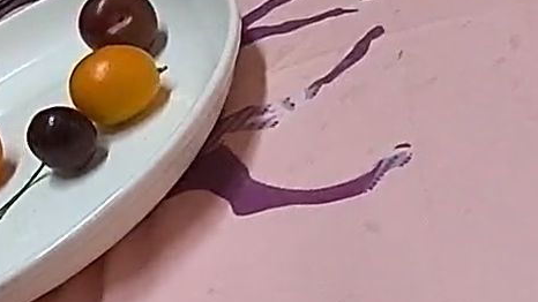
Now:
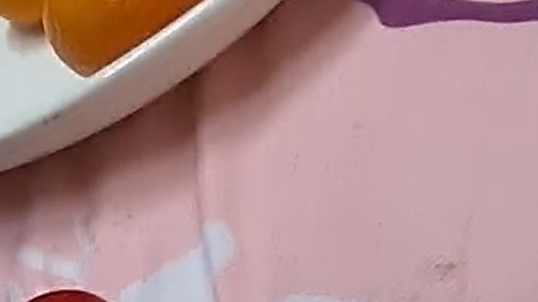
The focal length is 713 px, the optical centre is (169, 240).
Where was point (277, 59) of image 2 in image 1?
[160, 245]
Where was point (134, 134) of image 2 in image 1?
out of view
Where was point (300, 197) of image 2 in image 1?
out of view
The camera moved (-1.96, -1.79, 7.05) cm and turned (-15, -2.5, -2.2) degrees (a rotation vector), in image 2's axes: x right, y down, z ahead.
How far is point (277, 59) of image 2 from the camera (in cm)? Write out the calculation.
Match in image 1: (160, 245)
Lens distortion: too large to triangulate
Depth ~ 18.4 cm
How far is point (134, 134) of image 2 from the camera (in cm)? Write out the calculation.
Match in image 1: out of view, so can't triangulate
Depth ~ 19.3 cm
